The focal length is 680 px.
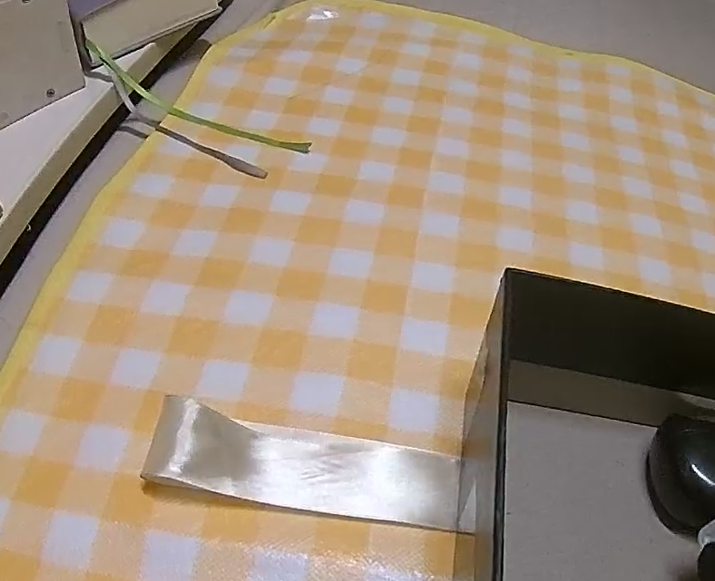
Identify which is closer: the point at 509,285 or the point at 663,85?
the point at 509,285

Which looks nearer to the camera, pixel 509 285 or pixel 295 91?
pixel 509 285

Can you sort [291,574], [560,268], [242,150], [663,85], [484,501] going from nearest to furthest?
[484,501]
[291,574]
[560,268]
[242,150]
[663,85]

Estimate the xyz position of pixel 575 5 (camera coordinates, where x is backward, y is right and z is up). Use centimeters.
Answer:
(-60.6, 19.6, 29.2)

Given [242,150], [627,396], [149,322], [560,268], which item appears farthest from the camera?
[242,150]

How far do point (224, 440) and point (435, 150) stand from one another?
225mm

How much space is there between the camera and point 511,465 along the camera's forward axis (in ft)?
0.789

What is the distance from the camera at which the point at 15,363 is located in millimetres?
265

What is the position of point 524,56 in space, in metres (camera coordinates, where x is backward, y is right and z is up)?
(-0.493, 0.119, 0.186)

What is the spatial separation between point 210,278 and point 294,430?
3.64 inches

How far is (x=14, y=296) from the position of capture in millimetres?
316

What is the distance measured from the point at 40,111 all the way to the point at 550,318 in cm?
33.1

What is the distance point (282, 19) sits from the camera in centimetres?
49.6

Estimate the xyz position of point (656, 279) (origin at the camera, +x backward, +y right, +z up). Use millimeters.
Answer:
(-331, 154, 10)

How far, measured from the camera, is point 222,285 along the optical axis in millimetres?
302

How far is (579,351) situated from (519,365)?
24mm

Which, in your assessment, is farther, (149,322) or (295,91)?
(295,91)

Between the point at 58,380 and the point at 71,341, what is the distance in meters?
0.021

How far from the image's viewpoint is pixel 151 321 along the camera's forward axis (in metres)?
0.285

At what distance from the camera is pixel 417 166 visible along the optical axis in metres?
0.379

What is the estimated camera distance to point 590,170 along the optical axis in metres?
0.395

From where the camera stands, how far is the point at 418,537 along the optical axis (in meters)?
0.219

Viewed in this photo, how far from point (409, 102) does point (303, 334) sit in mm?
209
